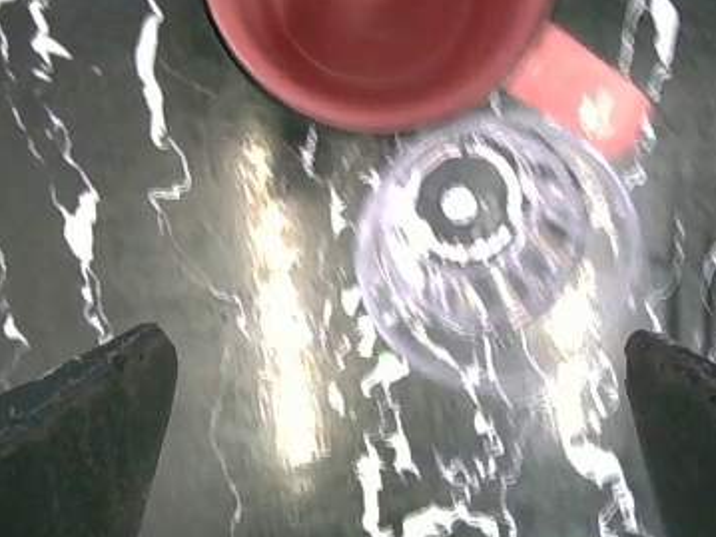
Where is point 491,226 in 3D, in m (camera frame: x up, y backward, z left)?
(0.017, -0.312, -0.054)

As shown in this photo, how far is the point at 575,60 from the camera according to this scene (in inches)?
7.45

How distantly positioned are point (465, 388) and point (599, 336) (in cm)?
6.1

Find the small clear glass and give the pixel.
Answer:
(491,236)

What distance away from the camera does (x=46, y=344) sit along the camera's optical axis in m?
0.33

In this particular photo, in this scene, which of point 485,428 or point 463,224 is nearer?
point 463,224

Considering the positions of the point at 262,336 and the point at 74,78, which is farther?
the point at 262,336

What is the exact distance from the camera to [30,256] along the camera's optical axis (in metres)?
0.32

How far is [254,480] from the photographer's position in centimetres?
34.7

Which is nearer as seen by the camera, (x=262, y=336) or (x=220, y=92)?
(x=220, y=92)

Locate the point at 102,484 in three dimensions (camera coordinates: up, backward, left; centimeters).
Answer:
(-3.1, -11.6, 3.7)

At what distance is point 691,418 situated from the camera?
4.52 inches

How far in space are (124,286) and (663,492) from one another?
24.5 centimetres

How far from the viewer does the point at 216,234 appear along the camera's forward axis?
31.6cm

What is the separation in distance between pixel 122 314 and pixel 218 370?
45 mm

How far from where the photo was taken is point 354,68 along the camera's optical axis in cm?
29.1

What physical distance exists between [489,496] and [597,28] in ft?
0.67

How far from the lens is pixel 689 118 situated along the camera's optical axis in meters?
0.30
